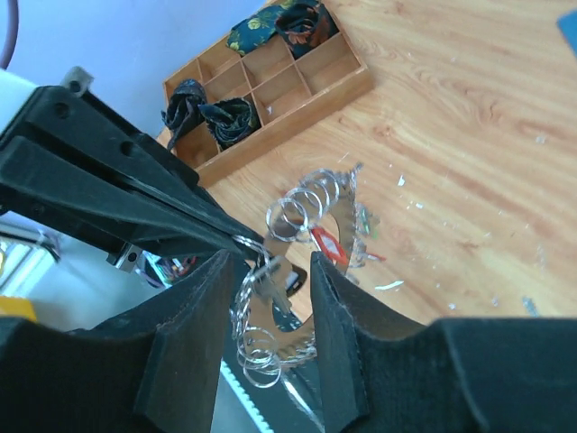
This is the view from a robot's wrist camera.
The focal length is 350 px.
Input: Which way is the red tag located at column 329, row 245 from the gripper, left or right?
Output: Right
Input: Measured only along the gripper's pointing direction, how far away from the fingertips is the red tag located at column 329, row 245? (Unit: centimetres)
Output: Approx. 3.9 centimeters
